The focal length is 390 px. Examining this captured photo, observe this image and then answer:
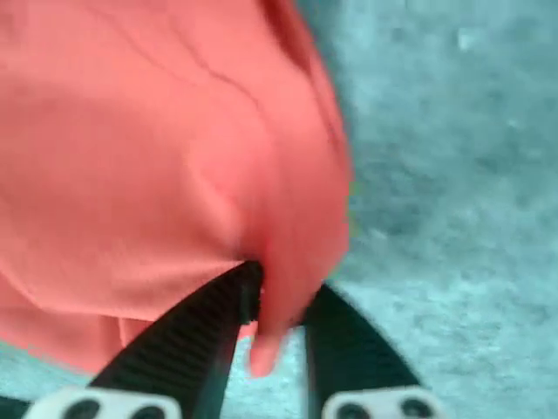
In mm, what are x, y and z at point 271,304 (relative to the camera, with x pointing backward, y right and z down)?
(-119, -5, 29)

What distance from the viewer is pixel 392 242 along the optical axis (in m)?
0.11

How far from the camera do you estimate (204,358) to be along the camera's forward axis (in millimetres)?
90

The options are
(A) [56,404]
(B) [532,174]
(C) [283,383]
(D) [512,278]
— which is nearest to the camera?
(A) [56,404]

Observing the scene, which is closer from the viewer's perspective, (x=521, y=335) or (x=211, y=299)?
(x=211, y=299)

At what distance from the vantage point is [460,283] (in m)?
0.12

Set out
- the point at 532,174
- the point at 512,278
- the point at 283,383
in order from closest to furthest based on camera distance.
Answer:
the point at 532,174 < the point at 512,278 < the point at 283,383

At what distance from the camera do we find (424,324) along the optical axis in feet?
0.44

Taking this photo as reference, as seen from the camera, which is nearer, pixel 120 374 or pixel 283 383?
pixel 120 374

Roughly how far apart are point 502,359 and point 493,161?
0.309ft

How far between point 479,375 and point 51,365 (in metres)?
0.19

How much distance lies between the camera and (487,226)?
103mm

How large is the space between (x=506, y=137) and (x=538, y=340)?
89mm

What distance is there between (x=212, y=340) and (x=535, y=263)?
91mm

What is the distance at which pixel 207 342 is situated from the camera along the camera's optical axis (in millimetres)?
94

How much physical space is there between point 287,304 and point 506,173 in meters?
0.07

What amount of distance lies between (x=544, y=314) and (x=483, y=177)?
0.215ft

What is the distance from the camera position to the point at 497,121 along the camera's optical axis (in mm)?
82

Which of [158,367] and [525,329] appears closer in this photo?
[158,367]

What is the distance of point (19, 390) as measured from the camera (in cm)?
22.2

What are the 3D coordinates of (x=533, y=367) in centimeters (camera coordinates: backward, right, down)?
(-14.9, 9.3, 5.9)

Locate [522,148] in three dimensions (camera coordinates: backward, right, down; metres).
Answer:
(-0.086, 0.051, -0.013)

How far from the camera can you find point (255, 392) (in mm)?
191
